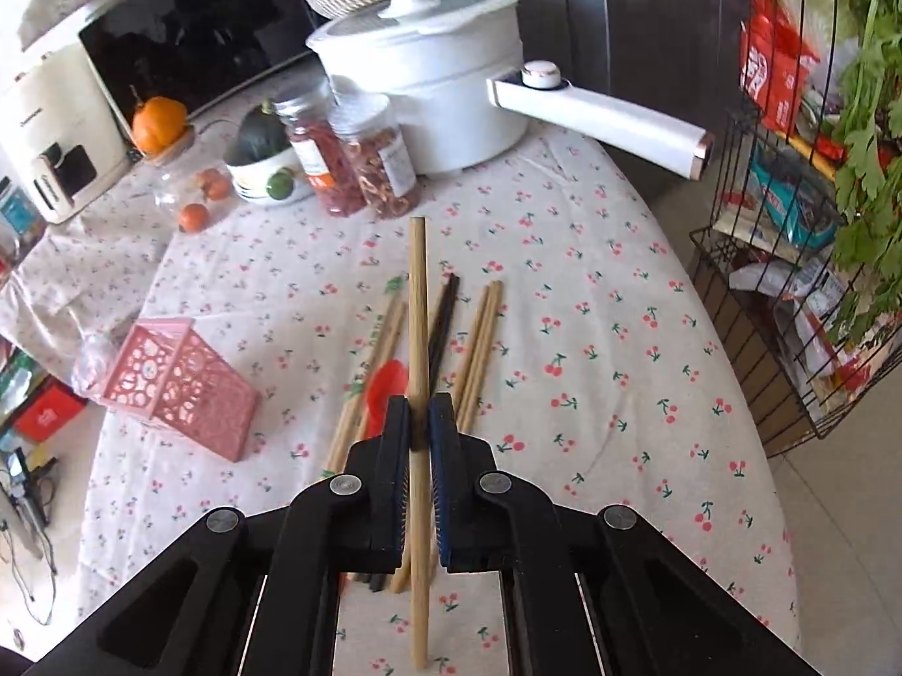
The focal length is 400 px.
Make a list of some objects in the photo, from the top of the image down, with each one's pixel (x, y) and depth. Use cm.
glass jar: [303, 108], 32.8 cm
orange pumpkin: [158, 123], 38.2 cm
glass jar: [366, 129], 32.3 cm
white bowl: [252, 182], 42.7 cm
glass jar: [195, 189], 48.8 cm
pink plastic basket: [165, 352], 28.2 cm
red spoon: [390, 380], 28.5 cm

